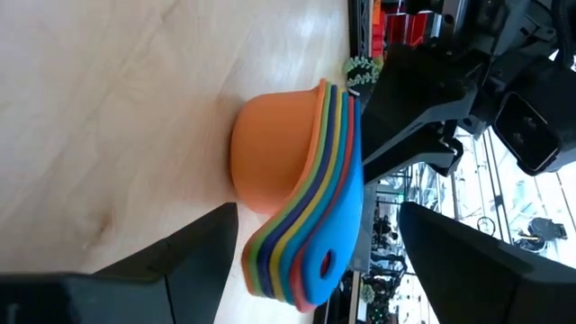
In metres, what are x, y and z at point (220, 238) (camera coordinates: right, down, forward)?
(-0.021, 0.022, 0.087)

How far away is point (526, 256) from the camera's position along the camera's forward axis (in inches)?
2.52

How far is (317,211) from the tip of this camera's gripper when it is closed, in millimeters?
1

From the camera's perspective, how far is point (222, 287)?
0.090 metres

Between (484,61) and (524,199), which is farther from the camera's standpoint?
(524,199)

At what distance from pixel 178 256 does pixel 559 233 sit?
4140 millimetres

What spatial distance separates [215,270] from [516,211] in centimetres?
410.2

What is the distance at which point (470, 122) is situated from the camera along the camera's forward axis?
20.7 cm

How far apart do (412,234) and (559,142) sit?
147 mm

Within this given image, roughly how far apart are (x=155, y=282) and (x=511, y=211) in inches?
162.16

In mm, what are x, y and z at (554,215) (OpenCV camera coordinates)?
(2800, 552, 3059)

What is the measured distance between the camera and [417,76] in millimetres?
167

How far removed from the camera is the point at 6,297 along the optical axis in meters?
0.036

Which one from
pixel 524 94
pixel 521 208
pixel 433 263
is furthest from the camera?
pixel 521 208

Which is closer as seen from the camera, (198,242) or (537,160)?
(198,242)

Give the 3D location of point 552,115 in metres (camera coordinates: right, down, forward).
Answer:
(0.157, -0.029, 0.173)

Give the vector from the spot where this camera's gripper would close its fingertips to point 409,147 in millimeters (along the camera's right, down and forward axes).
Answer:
(70, -29, 86)

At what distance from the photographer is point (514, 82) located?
181 mm

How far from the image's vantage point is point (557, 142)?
173 millimetres

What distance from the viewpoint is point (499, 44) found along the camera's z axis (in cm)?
15.2

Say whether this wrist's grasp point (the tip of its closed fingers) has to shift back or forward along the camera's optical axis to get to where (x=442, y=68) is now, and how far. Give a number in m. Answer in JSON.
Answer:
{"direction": "forward", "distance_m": 0.053}

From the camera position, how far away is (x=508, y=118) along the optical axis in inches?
7.56

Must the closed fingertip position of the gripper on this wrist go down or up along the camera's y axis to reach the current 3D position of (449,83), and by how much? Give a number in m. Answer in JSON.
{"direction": "up", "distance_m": 0.063}

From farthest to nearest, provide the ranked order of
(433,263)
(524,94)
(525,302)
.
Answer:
1. (524,94)
2. (433,263)
3. (525,302)

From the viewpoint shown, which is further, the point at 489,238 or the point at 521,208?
the point at 521,208

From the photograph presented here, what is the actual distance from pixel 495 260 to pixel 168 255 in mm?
72
